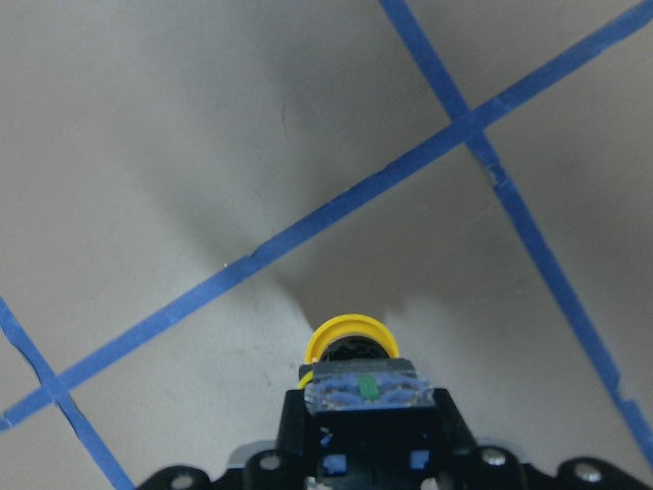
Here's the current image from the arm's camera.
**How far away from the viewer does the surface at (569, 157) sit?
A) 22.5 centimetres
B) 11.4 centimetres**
A

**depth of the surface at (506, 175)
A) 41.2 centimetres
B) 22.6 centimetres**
B

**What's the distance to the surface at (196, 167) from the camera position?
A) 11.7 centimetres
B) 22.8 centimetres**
B

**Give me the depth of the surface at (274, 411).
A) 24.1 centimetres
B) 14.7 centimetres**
A

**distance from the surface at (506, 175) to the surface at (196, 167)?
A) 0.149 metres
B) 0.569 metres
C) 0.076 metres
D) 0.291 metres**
A

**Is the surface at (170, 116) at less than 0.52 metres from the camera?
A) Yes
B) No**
A

